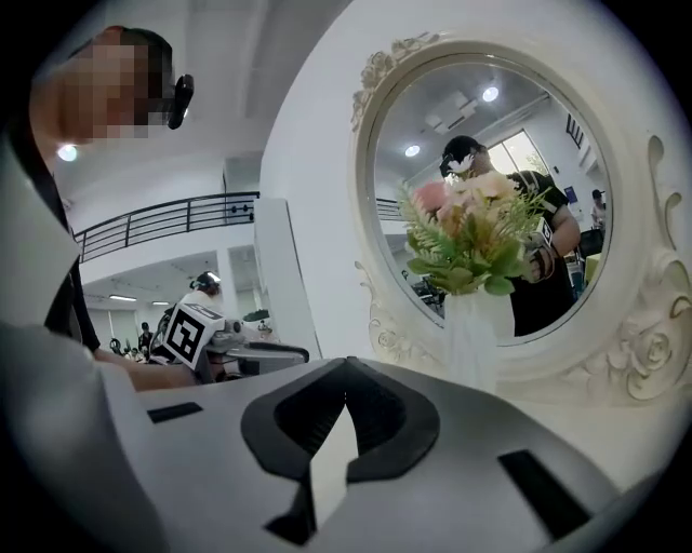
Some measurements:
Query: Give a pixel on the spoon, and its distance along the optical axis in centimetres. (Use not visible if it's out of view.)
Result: not visible
Query: Check whether the spot at pixel (453, 255) lies at a greater depth than the spot at pixel (461, 315).
Result: No
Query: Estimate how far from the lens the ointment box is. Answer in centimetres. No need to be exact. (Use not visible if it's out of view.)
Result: not visible
Query: Which is the more faraway one, the spot at pixel (321, 304) or the spot at pixel (282, 375)?
Result: The spot at pixel (321, 304)
Query: Checking: how far is the pale vase from my camera right now? Answer in centimetres. No need to be exact. (Use not visible if it's out of view.)
Result: 16 centimeters
